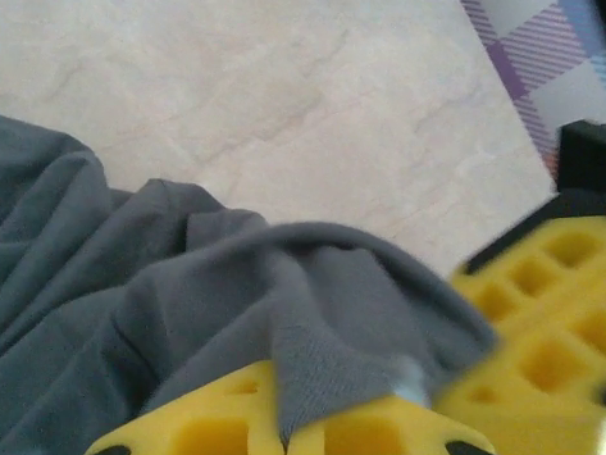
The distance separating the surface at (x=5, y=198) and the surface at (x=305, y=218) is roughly 22.4 cm.
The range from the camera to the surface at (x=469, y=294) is 12.3 cm.
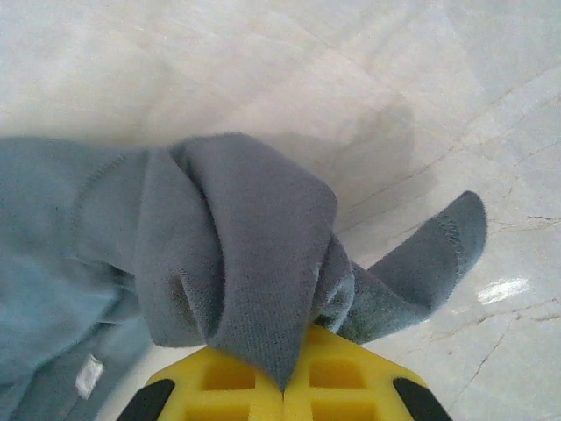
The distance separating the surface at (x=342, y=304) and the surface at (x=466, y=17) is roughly 15.9 cm.
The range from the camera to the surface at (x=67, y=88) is 23.3 cm.
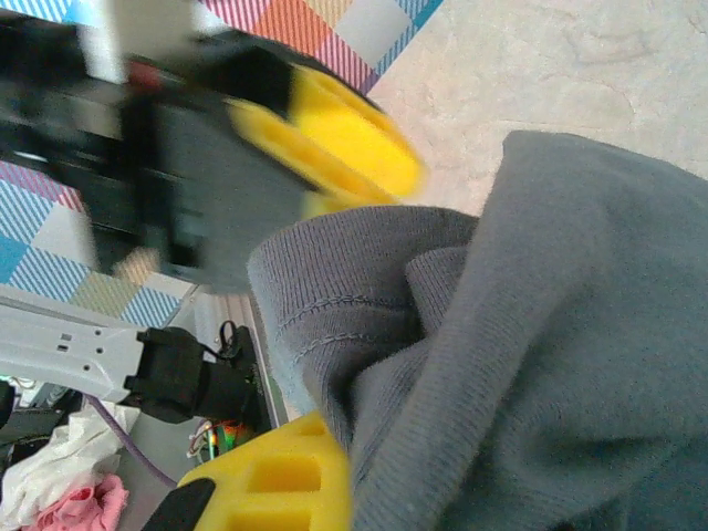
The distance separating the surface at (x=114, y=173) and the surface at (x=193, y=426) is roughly 54.6 cm.
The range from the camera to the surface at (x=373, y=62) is 64.9 cm.
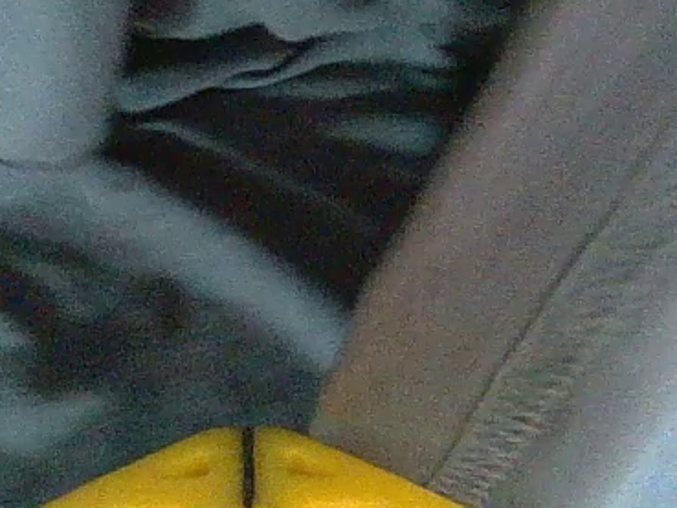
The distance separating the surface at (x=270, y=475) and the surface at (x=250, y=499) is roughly 0.5 cm.
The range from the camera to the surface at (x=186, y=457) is 8.3 cm.
